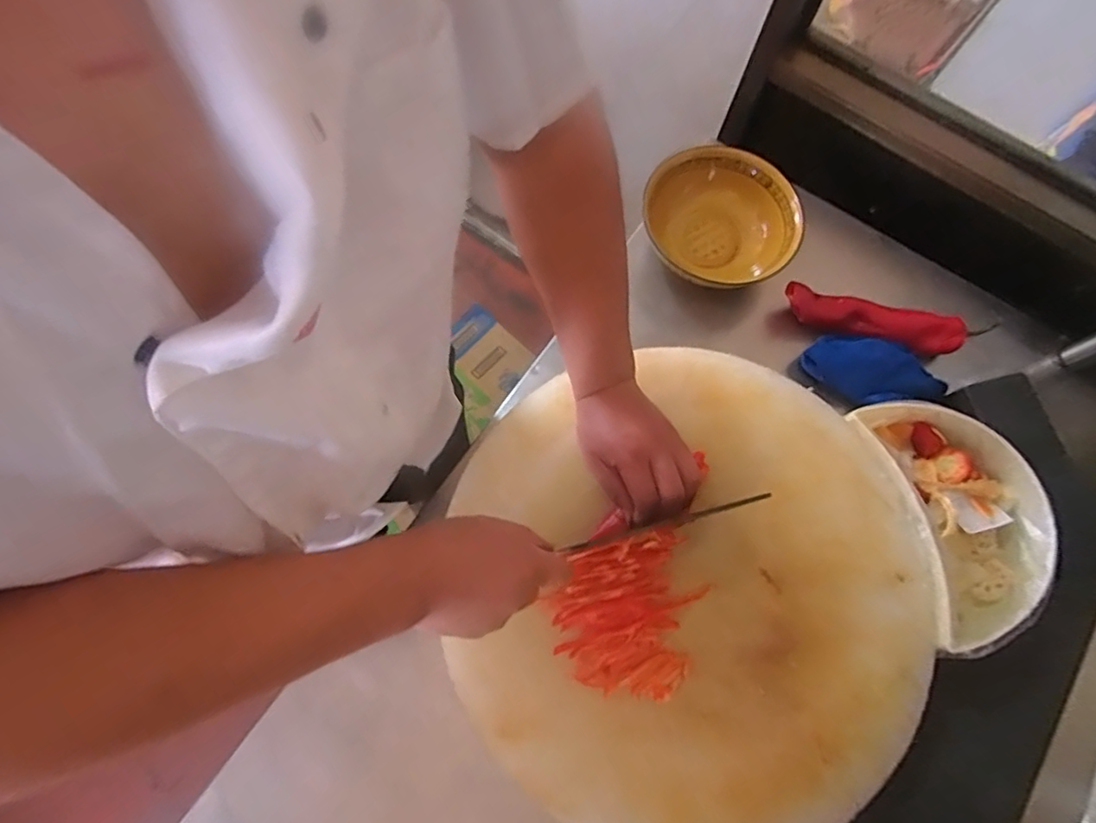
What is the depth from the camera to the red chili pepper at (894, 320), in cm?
67.7
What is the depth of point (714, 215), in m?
0.672
